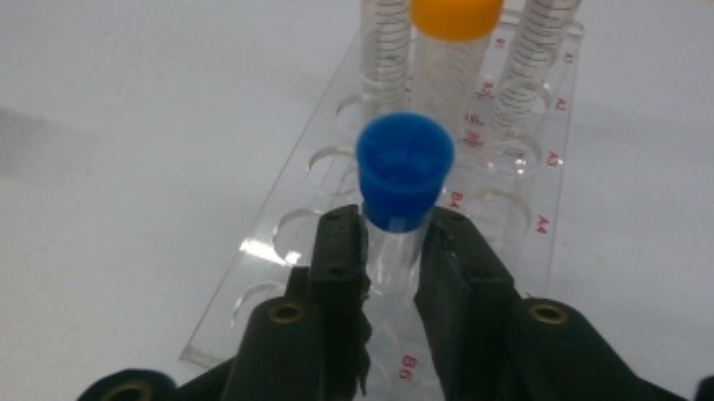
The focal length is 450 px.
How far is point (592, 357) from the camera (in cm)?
6.1
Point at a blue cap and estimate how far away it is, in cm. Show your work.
Location: (404, 144)
Endpoints: (361, 172), (447, 172)
Apparent span = 447 - 361 = 86 px
Actual span ≈ 1.3 cm
Depth = focal length × actual span / apparent span = 450 × 1.3 / 86 = 6.8 cm
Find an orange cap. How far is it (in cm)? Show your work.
Location: (457, 1)
Endpoints: (412, 8), (500, 8)
Apparent span = 500 - 412 = 88 px
Actual span ≈ 1.9 cm
Depth = focal length × actual span / apparent span = 450 × 1.9 / 88 = 9.7 cm
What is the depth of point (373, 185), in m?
0.072
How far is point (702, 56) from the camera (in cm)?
25.5
